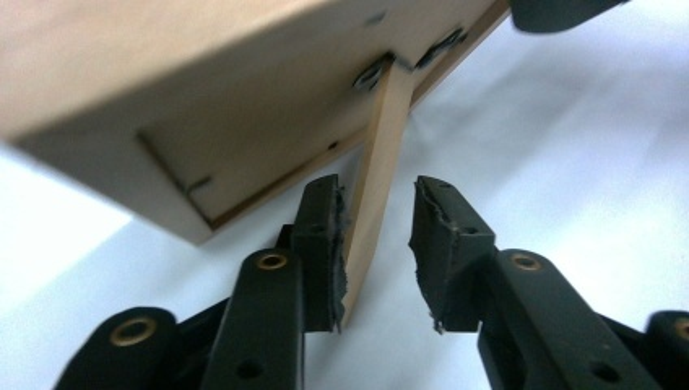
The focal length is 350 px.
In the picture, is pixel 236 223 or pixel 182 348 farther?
pixel 236 223

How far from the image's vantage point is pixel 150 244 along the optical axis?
14.3 centimetres

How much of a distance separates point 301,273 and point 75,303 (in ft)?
0.370

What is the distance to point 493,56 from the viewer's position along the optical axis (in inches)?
8.00

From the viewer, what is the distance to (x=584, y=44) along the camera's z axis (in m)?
0.210

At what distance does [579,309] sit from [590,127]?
0.154 metres

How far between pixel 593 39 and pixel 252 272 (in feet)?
0.813

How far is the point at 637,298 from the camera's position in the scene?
5.24 inches

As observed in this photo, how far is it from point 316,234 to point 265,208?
8.2 cm

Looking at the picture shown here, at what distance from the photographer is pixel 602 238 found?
146 mm

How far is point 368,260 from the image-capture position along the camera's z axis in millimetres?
134

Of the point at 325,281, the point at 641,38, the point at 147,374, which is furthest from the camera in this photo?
the point at 641,38

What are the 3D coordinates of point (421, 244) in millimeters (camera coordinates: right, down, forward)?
(21, 13, 95)

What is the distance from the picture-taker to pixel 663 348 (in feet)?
0.187

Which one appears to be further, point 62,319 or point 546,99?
point 546,99

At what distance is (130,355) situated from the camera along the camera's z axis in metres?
0.052

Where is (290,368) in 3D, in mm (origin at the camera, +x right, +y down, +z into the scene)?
(-7, 24, 48)
